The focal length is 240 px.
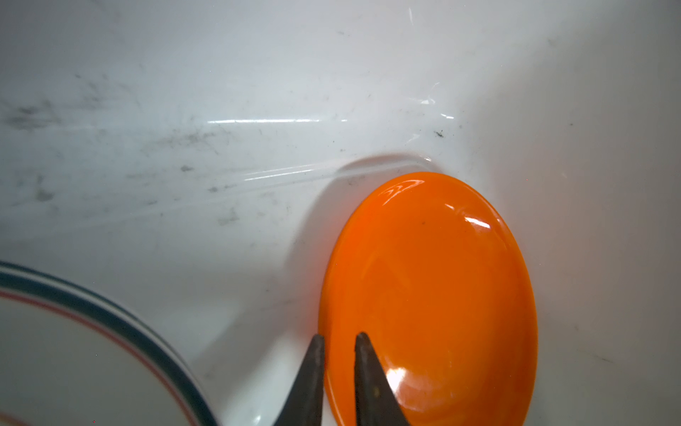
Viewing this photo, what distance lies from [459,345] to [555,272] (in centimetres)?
8.1

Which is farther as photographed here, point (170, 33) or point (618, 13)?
point (618, 13)

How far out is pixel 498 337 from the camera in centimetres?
14.6

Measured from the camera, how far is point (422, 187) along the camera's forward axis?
0.135 metres

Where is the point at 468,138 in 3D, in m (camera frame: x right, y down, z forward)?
(0.098, -0.049, 0.181)

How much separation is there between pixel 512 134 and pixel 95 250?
227 millimetres

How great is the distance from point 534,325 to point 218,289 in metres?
0.182

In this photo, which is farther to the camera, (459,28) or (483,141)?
(483,141)

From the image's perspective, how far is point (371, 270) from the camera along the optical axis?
4.84 inches

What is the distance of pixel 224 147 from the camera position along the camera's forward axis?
0.113 m

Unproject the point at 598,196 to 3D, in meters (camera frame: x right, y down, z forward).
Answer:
(0.145, -0.006, 0.133)

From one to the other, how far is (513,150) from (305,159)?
14.1cm

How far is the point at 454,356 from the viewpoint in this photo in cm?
13.5

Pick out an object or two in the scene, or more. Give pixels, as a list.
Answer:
- black-rimmed white plate (73, 350)

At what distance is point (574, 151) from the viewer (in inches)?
5.44

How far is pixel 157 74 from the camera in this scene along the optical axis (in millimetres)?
87

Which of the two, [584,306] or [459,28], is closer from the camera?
[459,28]

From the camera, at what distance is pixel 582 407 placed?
0.151 metres
